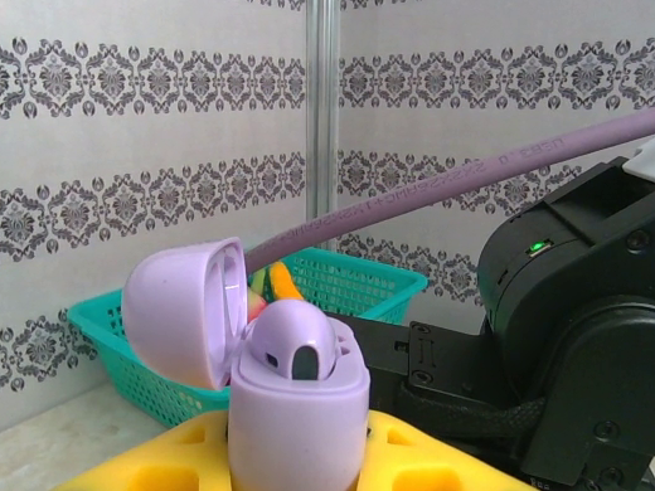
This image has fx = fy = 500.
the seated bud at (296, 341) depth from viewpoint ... 2.6 in.
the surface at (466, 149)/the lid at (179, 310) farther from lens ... The surface at (466, 149).
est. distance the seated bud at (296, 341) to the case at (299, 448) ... 0.6 in.
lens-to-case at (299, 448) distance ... 2.5 in.
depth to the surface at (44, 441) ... 17.9 in.
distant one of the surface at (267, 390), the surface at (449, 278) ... The surface at (449, 278).
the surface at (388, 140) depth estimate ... 29.0 in.
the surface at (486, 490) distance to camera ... 2.6 in.
